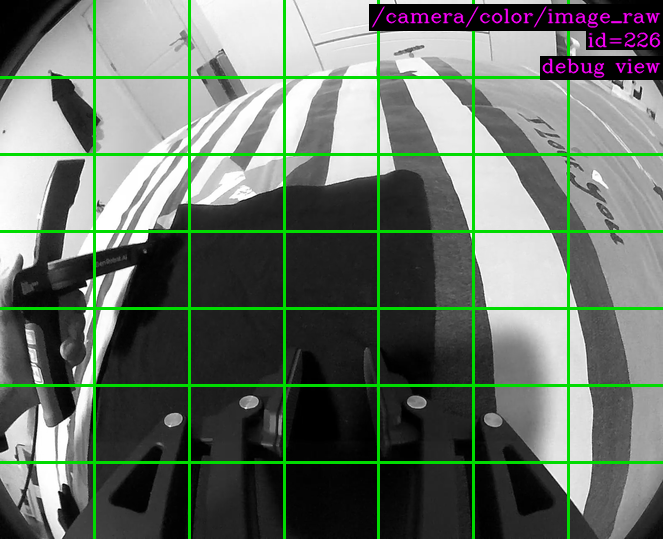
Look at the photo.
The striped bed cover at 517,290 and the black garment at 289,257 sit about 14 centimetres from each other.
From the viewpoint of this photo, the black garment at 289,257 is 16 centimetres away.
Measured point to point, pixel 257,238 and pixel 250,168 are 13 centimetres apart.
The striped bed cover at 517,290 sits 11 centimetres from the camera.
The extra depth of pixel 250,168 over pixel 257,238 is 7 centimetres.
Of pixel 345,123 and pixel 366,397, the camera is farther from pixel 345,123.
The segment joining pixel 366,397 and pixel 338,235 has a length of 10 centimetres.
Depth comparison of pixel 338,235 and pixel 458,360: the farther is pixel 338,235.
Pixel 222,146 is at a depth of 33 centimetres.
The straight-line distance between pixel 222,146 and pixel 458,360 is 42 centimetres.
